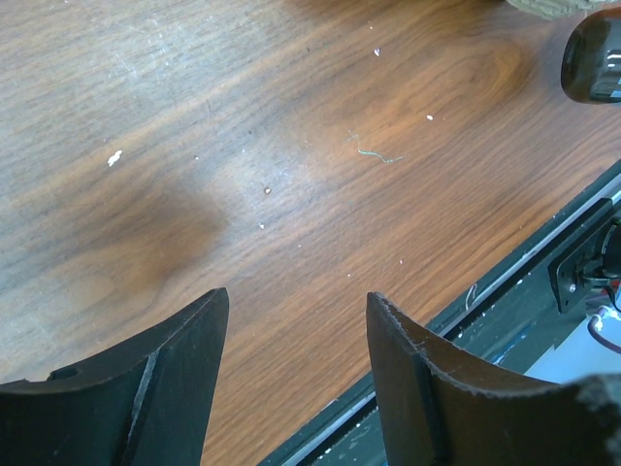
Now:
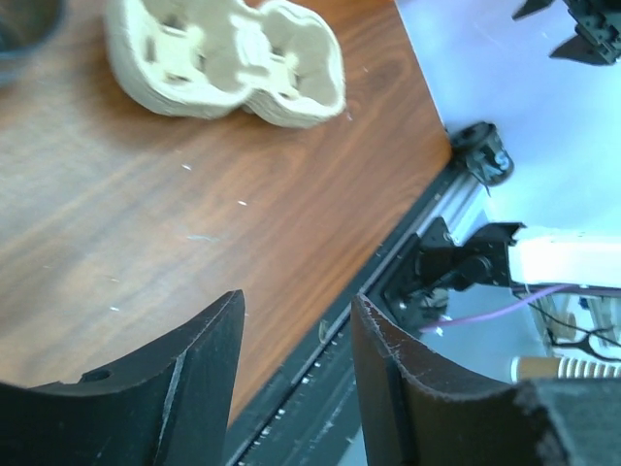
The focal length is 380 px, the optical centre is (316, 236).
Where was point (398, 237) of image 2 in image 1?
[584, 199]
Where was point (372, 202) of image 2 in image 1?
[574, 148]
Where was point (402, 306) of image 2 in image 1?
[571, 287]
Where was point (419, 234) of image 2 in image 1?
[614, 201]
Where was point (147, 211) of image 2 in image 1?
[319, 105]
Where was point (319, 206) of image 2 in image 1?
[514, 140]
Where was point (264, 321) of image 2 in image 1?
[418, 274]
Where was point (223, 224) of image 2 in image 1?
[402, 142]
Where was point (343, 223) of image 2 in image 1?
[534, 169]
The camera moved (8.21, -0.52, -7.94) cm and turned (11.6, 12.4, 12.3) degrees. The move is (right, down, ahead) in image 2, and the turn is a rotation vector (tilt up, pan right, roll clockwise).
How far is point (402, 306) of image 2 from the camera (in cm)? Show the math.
In image 1: (571, 287)
Lens distortion: small
Corrected for the turn = (571, 287) rotated by (-11.6, -12.4, -12.3) degrees = (484, 314)
Disparity in x = 484 − 402 = 82 px
Pixels from centre = 484 − 316 = 168 px
Depth = (focal length × move right − pixels from centre × move ahead) / disparity = (380 × 8.21 − 168 × (-7.94)) / 82 = (3119.8 − (-1333.92)) / 82 = 4453.72 / 82 = 54.3 cm
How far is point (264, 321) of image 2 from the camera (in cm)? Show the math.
In image 1: (418, 274)
Lens distortion: small
Corrected for the turn = (418, 274) rotated by (-11.6, -12.4, -12.3) degrees = (350, 337)
Disparity in x = 350 − 264 = 86 px
Pixels from centre = 350 − 316 = 34 px
Depth = (focal length × move right − pixels from centre × move ahead) / disparity = (380 × 8.21 − 34 × (-7.94)) / 86 = (3119.8 − (-269.96)) / 86 = 3389.76 / 86 = 39.4 cm
